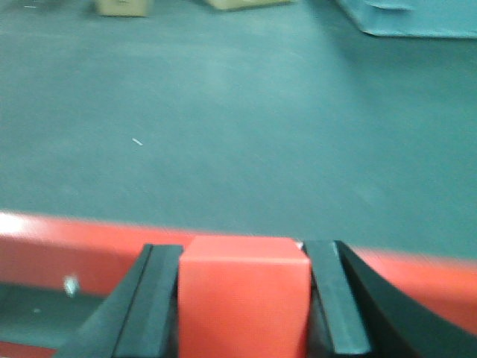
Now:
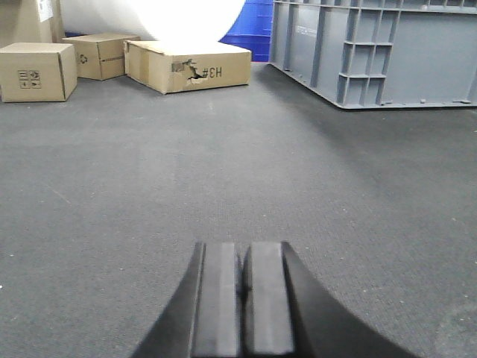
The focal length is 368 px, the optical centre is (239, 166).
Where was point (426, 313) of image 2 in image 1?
[385, 199]
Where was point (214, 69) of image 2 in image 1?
out of view
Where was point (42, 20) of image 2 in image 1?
out of view
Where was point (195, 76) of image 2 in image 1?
out of view
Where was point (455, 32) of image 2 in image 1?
out of view
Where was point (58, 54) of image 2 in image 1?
out of view
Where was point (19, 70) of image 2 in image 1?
out of view
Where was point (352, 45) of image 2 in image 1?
out of view
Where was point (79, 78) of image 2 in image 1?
out of view
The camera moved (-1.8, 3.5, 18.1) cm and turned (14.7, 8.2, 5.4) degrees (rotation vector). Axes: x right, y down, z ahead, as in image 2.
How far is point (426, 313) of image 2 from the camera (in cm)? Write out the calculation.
Same point in image 1: (385, 199)
Lens distortion: small
Without the rotation = (385, 199) rotated by (-14.7, -8.2, -5.4) degrees = (340, 283)
Disparity in x = 340 - 426 = -86 px
Pixels from centre = 340 - 239 = 101 px
Depth = (focal length × move right - pixels from centre × move ahead) / disparity = (368 × (-1.8) - 101 × 18.1) / (-86) = (-662.4 - 1828.1) / (-86) = -2490.5 / (-86) = 29.0 cm
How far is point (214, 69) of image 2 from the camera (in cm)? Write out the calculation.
Same point in image 1: out of view, so can't triangulate
Depth by eye ≈ 89.0 cm
